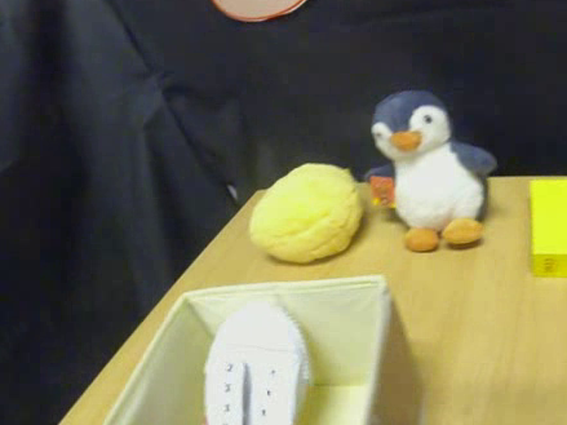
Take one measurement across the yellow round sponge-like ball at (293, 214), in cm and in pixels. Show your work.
Physical size ≈ 15.9 cm
Opposite edges: (252, 214), (364, 214)
Size in the image = 364 − 252 = 112 px
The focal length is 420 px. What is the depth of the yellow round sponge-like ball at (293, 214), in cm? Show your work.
Depth = focal length × physical size ÷ size in the image = 420 × 15.9 ÷ 112 = 59.6 cm
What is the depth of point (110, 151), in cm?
96.4
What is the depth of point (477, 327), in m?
0.425
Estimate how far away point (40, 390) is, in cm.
94.5
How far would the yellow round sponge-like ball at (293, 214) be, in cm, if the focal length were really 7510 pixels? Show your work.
Depth = focal length × physical size ÷ size in the image = 7510 × 15.9 ÷ 112 = 1066.2 cm
